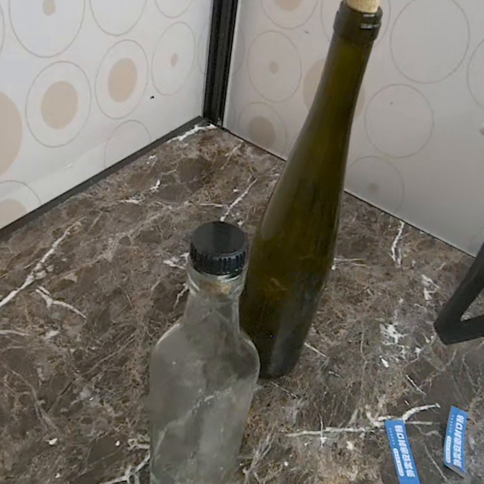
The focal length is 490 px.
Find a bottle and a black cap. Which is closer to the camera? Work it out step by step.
Bottle: at (293, 250), depth ≈ 40.6 cm
Black cap: at (220, 241), depth ≈ 23.4 cm
Depths: 23.4 < 40.6
Answer: black cap
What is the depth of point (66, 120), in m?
0.66
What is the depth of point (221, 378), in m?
0.28
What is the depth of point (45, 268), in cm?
57.6
